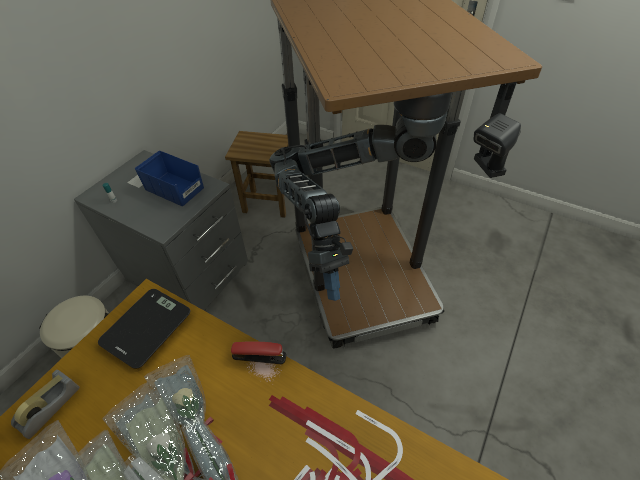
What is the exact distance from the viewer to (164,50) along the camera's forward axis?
1.943 meters

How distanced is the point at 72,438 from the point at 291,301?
1237mm

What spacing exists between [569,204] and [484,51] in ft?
5.644

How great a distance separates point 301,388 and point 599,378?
1.524 m

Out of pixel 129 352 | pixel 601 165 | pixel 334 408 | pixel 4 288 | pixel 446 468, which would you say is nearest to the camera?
pixel 446 468

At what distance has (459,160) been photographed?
2.628 m

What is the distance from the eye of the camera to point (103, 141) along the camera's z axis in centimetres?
183.8

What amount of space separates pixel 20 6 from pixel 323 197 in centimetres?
130.0

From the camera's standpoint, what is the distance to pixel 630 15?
173.8 cm

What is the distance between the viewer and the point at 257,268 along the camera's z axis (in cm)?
228.4

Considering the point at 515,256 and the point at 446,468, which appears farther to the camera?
the point at 515,256

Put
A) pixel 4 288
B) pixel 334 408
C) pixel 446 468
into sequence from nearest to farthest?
pixel 446 468, pixel 334 408, pixel 4 288

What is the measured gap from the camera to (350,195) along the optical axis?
105.24 inches

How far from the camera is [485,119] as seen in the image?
92.98 inches

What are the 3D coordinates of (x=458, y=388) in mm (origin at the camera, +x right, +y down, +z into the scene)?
(616, 660, 1806)

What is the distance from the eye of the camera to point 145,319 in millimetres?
1192

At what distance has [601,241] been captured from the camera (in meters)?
2.358

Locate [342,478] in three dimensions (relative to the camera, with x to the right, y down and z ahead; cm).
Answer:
(5.1, 54.1, 92.1)

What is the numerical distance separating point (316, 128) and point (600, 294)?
70.58 inches

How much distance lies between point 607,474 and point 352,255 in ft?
4.519

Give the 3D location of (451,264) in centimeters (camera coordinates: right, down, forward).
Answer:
(73.5, 13.7, 227.1)

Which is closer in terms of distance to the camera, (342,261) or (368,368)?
(342,261)

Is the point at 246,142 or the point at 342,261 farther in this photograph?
the point at 246,142
